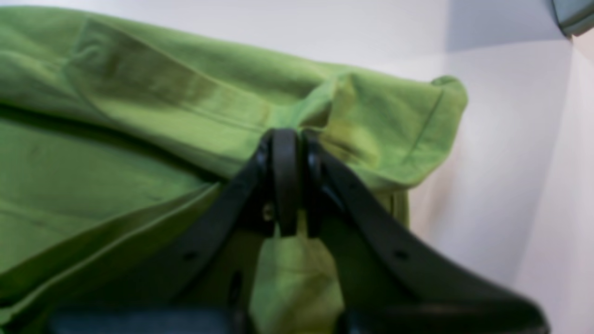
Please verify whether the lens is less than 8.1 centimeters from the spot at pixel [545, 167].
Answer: Nope.
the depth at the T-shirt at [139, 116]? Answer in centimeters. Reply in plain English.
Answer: The depth is 12.3 centimeters.
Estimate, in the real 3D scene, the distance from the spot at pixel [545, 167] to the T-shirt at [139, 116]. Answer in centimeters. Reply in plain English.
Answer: Close to 28.5 centimeters.
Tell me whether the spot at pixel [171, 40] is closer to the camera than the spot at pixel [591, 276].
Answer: Yep.
